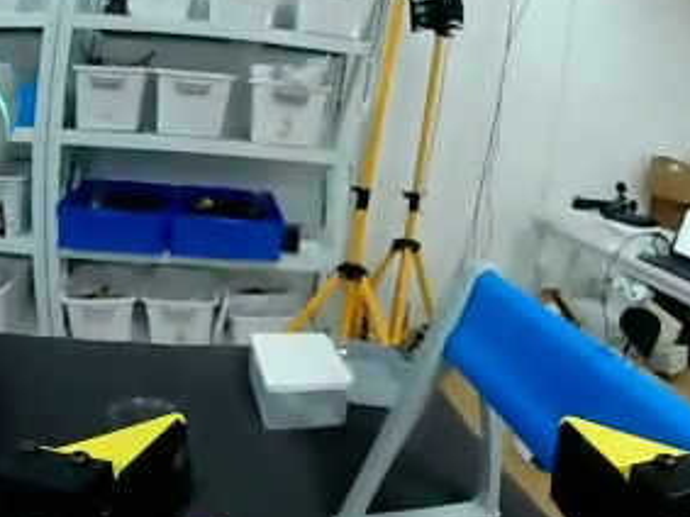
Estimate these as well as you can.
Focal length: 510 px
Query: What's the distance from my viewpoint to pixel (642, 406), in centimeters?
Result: I'd estimate 19.9 centimeters.
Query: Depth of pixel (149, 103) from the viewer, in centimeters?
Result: I'd say 177.2 centimeters.
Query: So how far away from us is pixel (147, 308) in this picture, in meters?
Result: 1.947 meters from the camera.
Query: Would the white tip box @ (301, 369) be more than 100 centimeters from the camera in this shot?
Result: no
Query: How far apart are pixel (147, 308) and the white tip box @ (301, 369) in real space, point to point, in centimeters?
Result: It's about 154.1 centimeters.
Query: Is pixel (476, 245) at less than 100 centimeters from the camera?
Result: no
